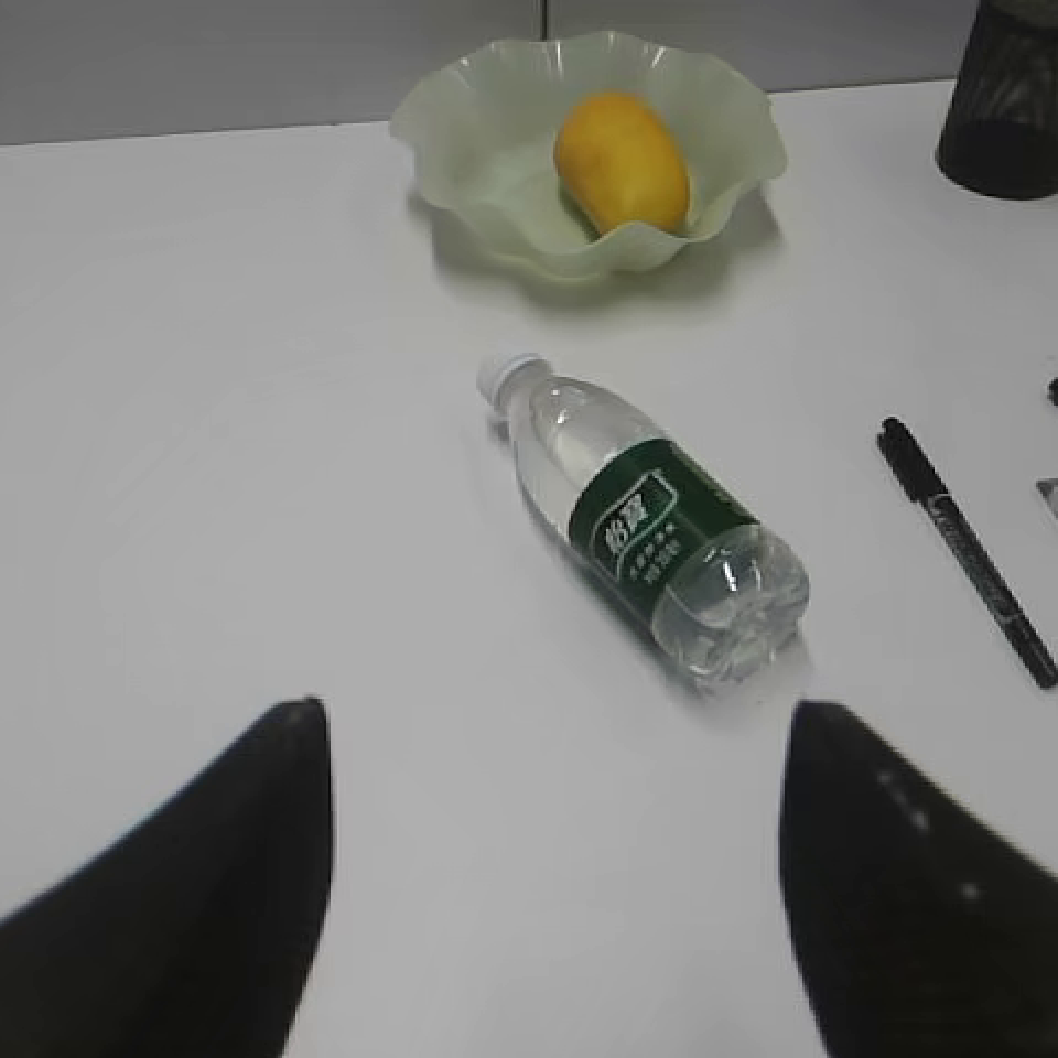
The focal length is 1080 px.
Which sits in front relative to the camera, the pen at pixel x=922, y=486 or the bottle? The bottle
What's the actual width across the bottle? 5.7 cm
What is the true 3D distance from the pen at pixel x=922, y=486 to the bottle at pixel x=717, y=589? 13.9 cm
